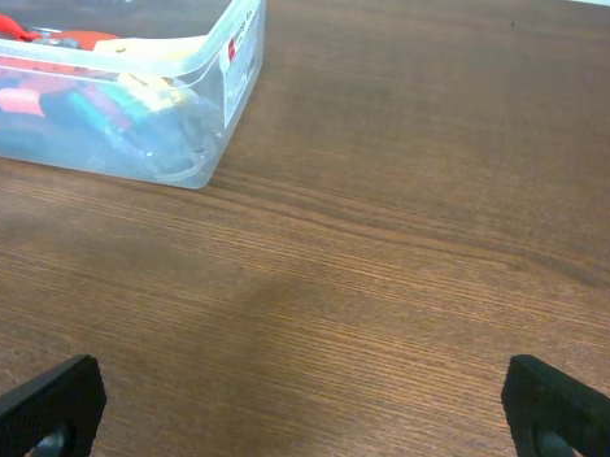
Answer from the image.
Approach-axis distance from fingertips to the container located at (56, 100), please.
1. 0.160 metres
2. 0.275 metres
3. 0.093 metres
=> 1
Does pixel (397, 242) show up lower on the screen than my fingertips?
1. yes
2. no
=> 2
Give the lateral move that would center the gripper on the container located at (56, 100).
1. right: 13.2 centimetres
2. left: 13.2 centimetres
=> 2
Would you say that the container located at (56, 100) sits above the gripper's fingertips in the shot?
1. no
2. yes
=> 2
